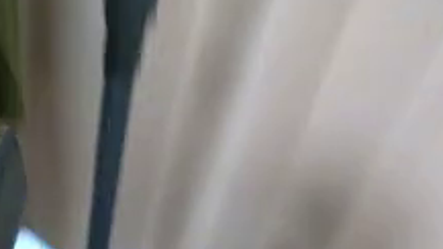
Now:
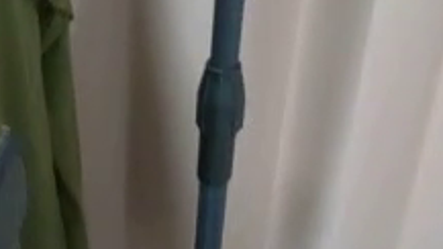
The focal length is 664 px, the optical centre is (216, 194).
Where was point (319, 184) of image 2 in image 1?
[237, 55]
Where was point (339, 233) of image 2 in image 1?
[253, 105]
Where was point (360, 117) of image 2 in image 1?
out of view
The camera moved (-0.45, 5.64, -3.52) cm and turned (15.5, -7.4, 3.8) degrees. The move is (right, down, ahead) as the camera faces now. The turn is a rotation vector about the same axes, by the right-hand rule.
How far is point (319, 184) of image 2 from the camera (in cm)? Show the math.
Same point in image 1: (237, 55)
Lens distortion: small
Corrected for the turn = (237, 55) rotated by (-15.5, 7.4, -3.8) degrees = (320, 232)
Shift in y = 232 - 184 = 48 px
Pixels from centre = 232 - 194 = 38 px
Depth = (focal length × move down - pixels from centre × move ahead) / shift = (664 × 5.64 - 38 × (-3.52)) / 48 = (3744.96 - (-133.76)) / 48 = 3878.72 / 48 = 80.8 cm
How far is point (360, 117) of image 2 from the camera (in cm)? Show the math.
Same point in image 1: out of view, so can't triangulate
Depth by eye ≈ 75.1 cm
